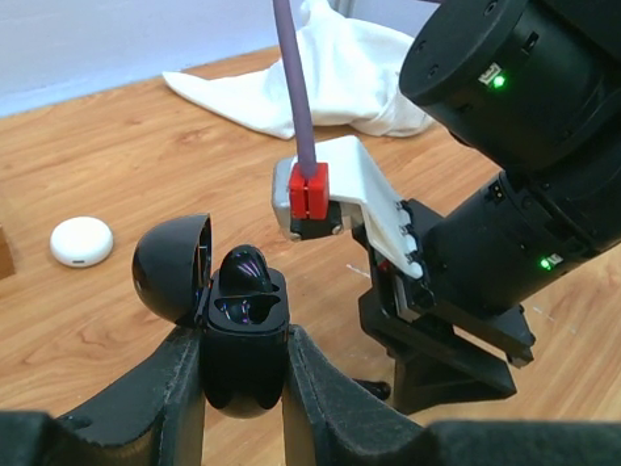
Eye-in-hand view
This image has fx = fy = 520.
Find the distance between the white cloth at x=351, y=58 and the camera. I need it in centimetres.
Roughly 56.8 centimetres
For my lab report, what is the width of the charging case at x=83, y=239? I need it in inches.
Roughly 1.9 inches
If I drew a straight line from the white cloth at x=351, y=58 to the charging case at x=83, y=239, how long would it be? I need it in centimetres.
Roughly 36.1 centimetres
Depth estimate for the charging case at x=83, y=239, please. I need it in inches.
Roughly 16.1 inches
